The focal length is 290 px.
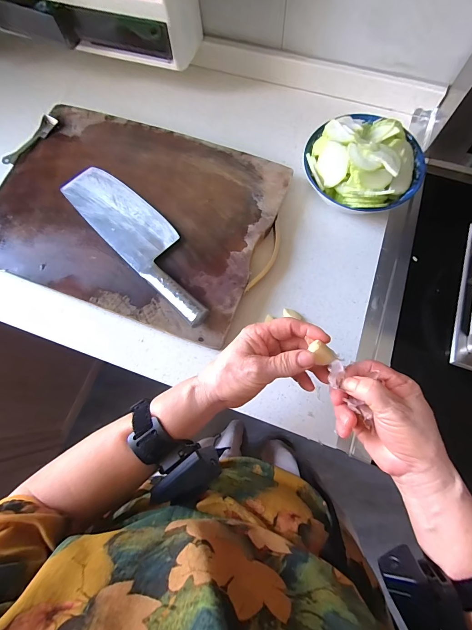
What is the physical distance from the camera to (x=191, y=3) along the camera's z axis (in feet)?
1.52

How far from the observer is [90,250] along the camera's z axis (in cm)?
42.7

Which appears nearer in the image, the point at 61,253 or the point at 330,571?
the point at 330,571

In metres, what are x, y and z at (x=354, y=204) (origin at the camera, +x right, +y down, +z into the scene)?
(0.173, -0.160, 0.426)

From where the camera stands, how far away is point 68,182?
46.0 cm

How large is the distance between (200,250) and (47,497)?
325 mm

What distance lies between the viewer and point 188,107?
539 millimetres

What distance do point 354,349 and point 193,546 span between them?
318 millimetres

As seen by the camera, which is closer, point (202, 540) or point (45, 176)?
point (202, 540)

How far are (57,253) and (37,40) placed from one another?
0.47 metres

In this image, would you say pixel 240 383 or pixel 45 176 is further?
pixel 45 176

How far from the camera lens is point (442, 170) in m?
0.50

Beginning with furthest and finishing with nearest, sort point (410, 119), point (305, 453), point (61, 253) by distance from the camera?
point (305, 453) > point (410, 119) > point (61, 253)

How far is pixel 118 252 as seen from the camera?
0.42 metres

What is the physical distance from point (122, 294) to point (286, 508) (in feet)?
1.08

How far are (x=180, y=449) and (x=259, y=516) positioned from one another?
10.7 centimetres

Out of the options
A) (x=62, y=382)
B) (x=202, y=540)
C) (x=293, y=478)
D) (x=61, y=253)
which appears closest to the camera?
(x=202, y=540)

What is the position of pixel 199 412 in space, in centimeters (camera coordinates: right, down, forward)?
(-3.6, 9.4, 28.5)

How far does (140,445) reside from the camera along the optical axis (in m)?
0.28

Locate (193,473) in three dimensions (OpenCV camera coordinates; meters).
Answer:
(-0.041, 0.152, 0.283)

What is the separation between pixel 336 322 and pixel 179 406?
0.856 ft

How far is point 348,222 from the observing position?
47.8 centimetres

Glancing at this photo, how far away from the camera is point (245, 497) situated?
320 mm
